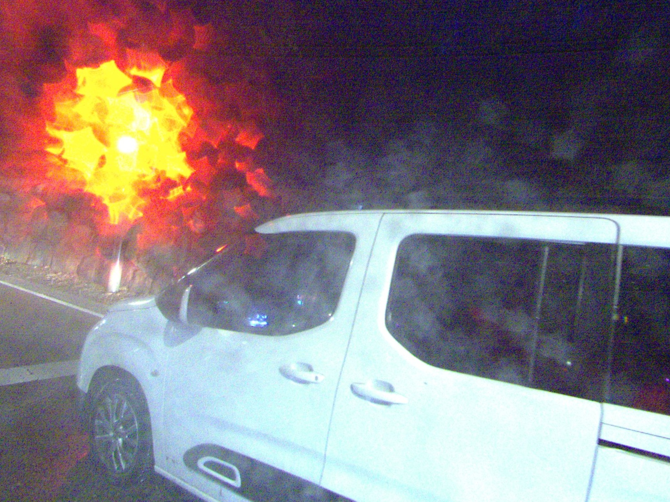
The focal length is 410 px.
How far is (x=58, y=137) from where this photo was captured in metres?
19.1

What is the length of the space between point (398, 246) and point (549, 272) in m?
0.58

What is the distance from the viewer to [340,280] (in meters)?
2.10

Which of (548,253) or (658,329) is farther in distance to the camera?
(548,253)

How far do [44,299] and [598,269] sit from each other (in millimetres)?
9665

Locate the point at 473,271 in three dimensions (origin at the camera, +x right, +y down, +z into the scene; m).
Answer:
(0.54, 0.08, 1.57)

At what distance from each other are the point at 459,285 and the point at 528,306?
26 centimetres

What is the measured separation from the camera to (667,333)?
1159mm

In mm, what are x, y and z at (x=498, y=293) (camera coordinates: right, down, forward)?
(594, 149, 1464)

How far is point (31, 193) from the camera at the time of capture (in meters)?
12.6

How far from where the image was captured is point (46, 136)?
2110 cm

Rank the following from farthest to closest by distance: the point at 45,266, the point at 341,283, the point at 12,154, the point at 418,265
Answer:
1. the point at 12,154
2. the point at 45,266
3. the point at 341,283
4. the point at 418,265

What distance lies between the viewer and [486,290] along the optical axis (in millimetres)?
1502

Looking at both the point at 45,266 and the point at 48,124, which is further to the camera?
the point at 48,124

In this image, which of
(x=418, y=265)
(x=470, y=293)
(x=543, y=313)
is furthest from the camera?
(x=418, y=265)

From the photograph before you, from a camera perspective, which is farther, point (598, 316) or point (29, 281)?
point (29, 281)

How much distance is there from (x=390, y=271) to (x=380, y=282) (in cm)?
6

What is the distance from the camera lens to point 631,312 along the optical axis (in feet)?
4.04

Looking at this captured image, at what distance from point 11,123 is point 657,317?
2804 cm

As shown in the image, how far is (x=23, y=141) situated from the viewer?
2160cm

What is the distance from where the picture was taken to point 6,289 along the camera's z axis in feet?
29.1

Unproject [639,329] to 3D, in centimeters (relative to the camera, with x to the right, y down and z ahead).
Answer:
(95, 24, 123)

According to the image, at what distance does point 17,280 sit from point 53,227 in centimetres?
219
